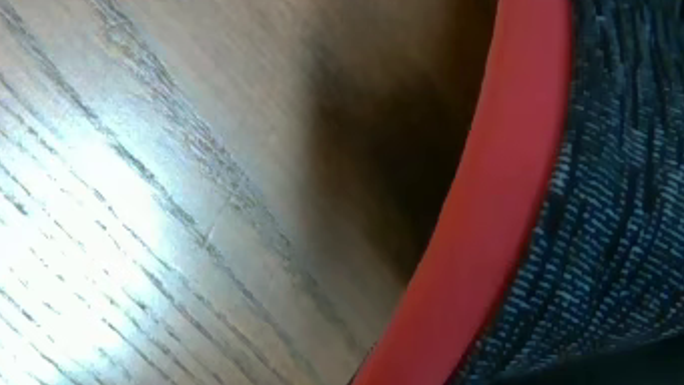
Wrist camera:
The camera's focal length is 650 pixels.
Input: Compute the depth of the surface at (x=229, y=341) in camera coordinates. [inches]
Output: From the viewpoint of this photo, the surface at (x=229, y=341) is 6.7 inches away.
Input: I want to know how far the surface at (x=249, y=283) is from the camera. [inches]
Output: The surface at (x=249, y=283) appears at a camera distance of 6.6 inches.
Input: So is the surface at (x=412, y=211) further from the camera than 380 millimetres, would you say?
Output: nope
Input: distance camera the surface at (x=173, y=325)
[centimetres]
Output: From the viewpoint of this photo, the surface at (x=173, y=325) is 16.7 centimetres away.
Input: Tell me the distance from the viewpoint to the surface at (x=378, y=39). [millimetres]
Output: Along the camera's viewing axis, the surface at (x=378, y=39) is 157 millimetres out.
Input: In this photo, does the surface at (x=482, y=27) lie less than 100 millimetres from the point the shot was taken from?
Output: nope
